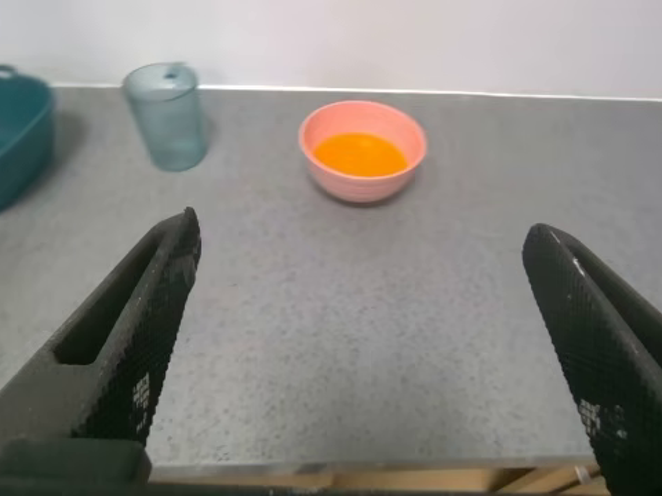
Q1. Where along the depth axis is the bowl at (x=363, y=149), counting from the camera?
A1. Roughly 58.3 cm from the viewpoint.

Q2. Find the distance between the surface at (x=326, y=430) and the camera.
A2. I'd say 38.3 cm.

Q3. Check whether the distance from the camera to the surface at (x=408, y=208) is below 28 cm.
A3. no

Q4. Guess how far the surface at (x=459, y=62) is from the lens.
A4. Roughly 69.1 cm from the viewpoint.

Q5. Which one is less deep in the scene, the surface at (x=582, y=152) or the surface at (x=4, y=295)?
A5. Pretty sure it's the surface at (x=4, y=295).

